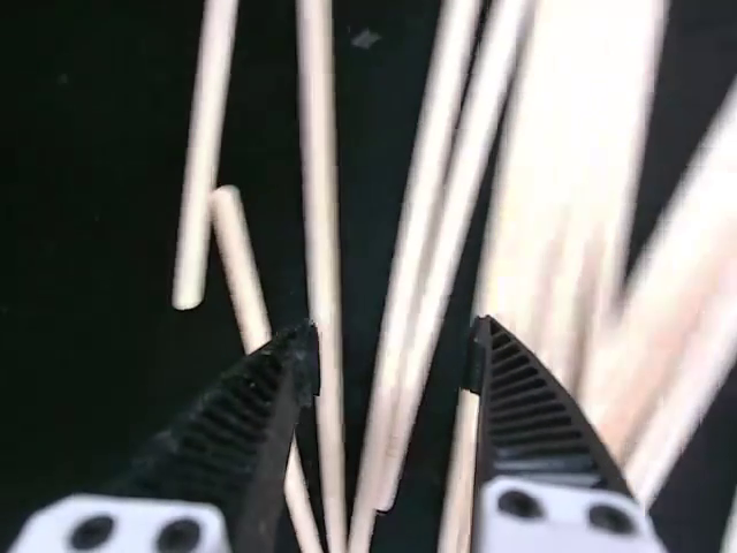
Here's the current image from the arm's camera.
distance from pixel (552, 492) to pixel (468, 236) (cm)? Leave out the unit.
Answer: 7.4
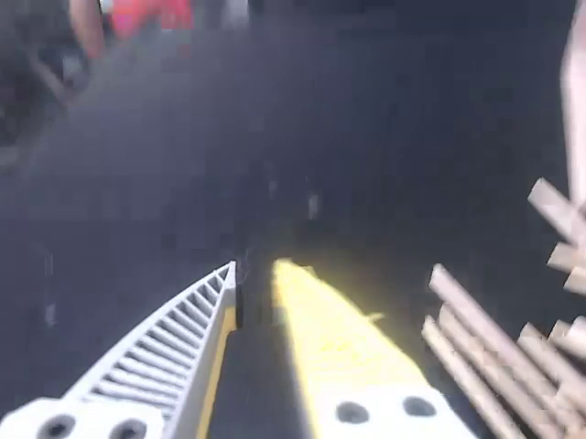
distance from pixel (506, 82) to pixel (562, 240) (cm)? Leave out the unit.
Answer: 13.6
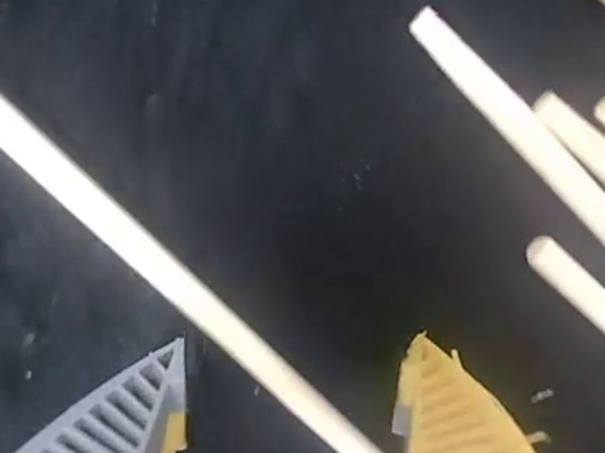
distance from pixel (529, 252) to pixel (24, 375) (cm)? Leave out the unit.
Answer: 9.6
